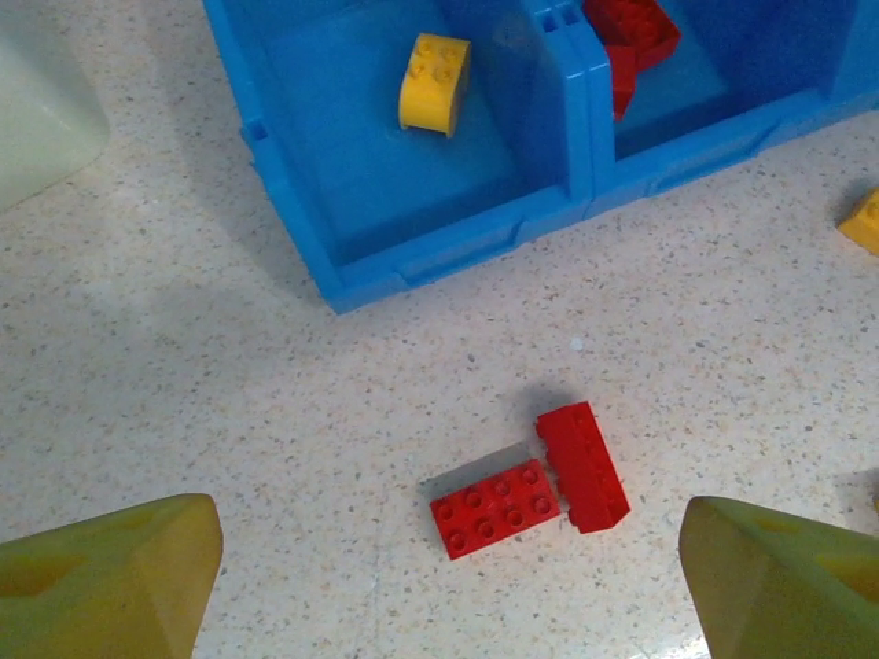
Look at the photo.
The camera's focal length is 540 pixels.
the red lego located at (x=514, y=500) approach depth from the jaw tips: 6 in.
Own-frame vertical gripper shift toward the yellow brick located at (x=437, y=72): Up.
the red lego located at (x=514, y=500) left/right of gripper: Right.
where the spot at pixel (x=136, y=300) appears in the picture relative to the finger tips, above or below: Above.
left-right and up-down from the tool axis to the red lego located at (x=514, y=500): Right 1 in, then down 5 in.
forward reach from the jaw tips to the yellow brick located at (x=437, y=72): 11 in.
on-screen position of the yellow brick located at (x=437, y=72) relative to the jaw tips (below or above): Above.
